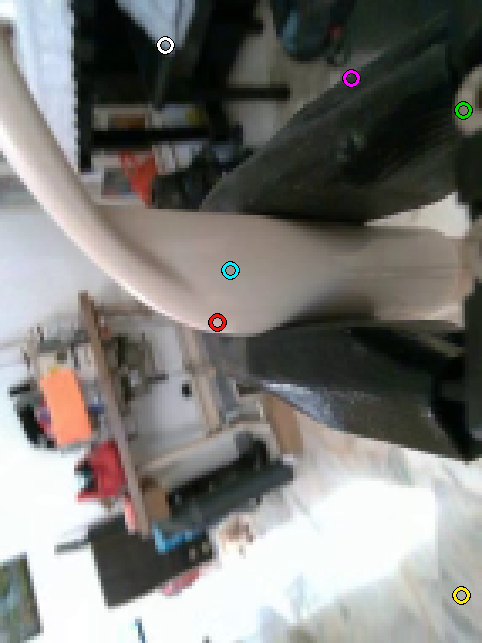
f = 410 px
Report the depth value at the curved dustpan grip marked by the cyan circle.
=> Around 6.1cm.
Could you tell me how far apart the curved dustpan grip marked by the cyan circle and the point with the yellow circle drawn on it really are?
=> About 139.5cm, straight-line.
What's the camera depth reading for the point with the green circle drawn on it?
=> Around 7.7cm.
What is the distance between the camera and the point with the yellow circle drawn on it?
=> I'd say 107.5cm.
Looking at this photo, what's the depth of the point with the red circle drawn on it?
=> It's 6.4cm away.
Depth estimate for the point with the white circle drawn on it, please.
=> That's 87.0cm.
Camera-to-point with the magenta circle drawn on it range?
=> Roughly 7.7cm from the viewpoint.
